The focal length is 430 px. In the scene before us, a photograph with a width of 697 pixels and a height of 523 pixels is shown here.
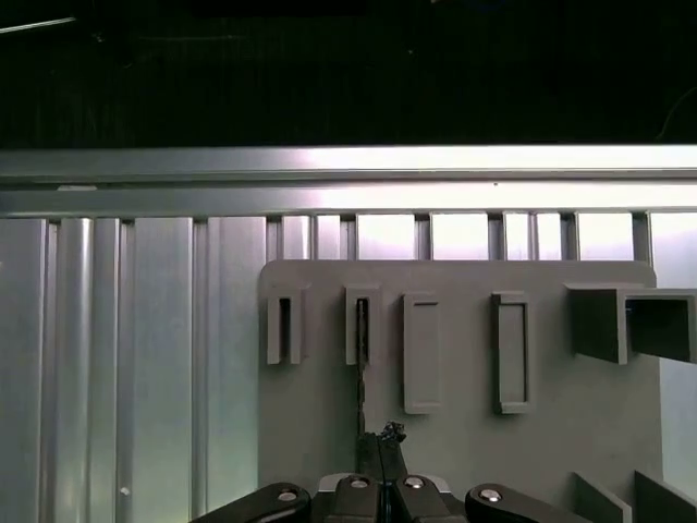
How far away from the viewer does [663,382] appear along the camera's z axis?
0.23 meters

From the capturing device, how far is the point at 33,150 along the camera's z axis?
0.754ft

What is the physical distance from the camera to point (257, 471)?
0.731ft

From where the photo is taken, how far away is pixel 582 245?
230 millimetres

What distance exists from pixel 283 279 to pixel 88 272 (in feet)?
0.34

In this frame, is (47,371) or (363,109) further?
(363,109)

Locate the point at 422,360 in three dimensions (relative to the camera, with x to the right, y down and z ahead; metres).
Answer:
(0.037, 0.046, 0.212)

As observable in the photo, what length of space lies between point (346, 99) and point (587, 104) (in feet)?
1.89

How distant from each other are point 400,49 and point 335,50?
154 mm

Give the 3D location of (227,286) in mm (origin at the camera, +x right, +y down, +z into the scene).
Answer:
(-63, 10, 228)

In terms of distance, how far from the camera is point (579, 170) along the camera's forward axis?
0.759 ft

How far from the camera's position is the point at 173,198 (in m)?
0.23

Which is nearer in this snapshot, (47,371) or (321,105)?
(47,371)

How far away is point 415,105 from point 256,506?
1036 mm

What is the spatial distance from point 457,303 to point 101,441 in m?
0.20

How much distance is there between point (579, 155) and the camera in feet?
0.76

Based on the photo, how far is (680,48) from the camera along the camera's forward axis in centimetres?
103.7

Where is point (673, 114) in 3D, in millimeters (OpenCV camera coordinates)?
(777, -363, 1016)

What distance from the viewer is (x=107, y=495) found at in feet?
0.74

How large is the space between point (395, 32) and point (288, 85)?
290mm

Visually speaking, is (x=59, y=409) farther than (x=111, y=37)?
No
